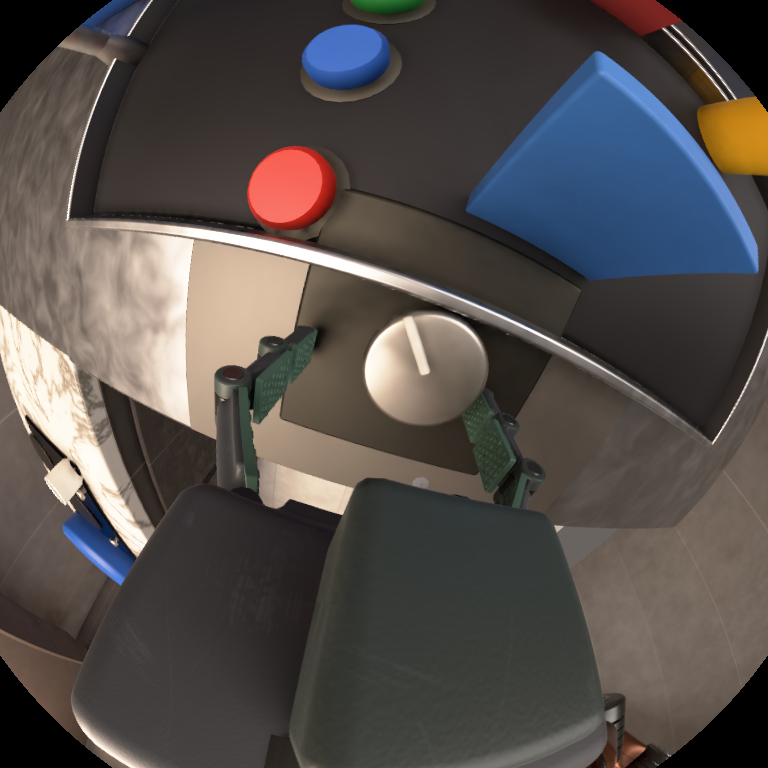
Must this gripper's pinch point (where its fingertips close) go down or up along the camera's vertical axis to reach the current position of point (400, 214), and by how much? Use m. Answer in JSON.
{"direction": "up", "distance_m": 0.098}

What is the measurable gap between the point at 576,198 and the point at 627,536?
9.802 ft

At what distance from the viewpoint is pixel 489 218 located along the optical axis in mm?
136

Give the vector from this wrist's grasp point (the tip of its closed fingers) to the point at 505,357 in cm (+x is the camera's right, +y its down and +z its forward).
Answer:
(7.9, -1.7, 1.0)

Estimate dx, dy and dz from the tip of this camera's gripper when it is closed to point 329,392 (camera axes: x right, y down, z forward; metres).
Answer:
(-0.045, 0.008, 0.032)

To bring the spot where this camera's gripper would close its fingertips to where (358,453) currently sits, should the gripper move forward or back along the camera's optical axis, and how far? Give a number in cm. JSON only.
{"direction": "forward", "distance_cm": 6.5}

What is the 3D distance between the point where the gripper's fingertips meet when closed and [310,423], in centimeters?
8.5

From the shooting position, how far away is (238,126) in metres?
0.12

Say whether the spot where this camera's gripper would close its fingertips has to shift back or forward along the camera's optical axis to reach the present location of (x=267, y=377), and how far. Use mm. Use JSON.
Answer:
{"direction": "back", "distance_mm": 61}

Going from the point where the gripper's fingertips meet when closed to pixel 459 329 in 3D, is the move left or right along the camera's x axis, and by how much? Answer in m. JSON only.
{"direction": "right", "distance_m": 0.036}

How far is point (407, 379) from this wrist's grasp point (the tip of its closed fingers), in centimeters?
1.2

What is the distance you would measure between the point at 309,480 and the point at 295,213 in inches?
62.43

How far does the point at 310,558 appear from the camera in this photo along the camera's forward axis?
0.04 metres

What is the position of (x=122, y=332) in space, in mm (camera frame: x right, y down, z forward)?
(-271, -53, 202)

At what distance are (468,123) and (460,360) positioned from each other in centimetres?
15.0

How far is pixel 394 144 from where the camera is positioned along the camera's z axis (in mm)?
126

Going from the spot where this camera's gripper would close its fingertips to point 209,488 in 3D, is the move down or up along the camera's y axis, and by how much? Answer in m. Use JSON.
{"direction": "down", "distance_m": 0.021}

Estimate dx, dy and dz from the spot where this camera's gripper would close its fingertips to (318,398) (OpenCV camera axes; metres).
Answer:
(-0.054, 0.012, 0.035)

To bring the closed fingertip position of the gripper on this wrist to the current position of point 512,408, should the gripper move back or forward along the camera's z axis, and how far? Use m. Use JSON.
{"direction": "forward", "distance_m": 0.029}

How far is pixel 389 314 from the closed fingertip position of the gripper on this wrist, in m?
0.04
